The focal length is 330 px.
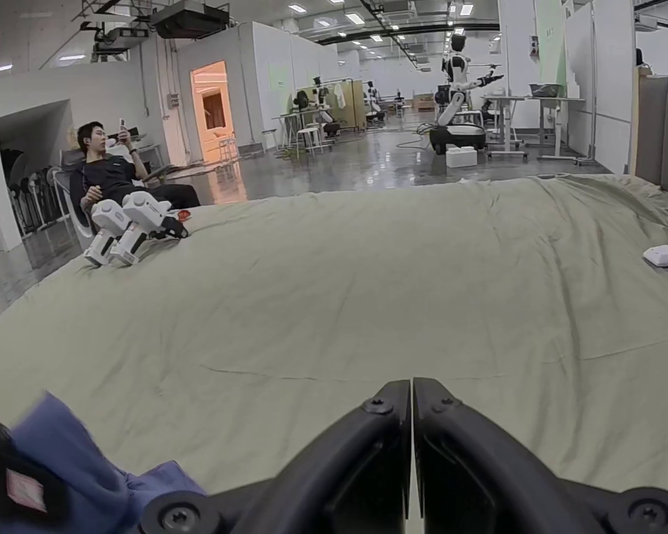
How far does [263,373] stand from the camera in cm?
38.4

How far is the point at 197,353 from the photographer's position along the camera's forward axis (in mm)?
441

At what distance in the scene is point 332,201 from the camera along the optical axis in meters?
0.968

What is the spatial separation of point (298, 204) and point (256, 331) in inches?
24.24

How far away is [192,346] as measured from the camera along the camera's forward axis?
1.491 ft

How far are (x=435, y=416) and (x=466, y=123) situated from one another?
4280 millimetres

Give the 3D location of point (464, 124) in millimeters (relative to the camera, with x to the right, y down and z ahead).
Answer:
(1538, -1762, 3536)

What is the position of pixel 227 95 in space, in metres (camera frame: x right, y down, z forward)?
(-2.514, -3.594, 6.413)

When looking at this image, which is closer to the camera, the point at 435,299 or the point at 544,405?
the point at 544,405

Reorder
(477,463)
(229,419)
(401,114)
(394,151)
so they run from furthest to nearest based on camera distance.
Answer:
1. (401,114)
2. (394,151)
3. (229,419)
4. (477,463)

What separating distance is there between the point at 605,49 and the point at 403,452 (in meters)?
3.374

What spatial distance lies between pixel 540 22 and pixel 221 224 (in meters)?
4.461

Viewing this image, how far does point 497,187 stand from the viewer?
2.747 ft

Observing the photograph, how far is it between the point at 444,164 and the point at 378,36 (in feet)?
15.026

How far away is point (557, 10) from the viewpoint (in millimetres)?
2192

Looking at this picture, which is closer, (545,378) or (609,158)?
(545,378)

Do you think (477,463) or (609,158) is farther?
(609,158)

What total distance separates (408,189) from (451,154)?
2519mm

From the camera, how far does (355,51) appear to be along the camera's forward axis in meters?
6.144

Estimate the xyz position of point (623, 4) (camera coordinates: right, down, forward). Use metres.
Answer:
(1.997, -1.987, 1.190)

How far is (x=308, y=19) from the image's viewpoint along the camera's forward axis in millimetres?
6096

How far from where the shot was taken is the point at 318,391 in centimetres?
34.4

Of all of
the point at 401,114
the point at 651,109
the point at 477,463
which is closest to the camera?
the point at 477,463
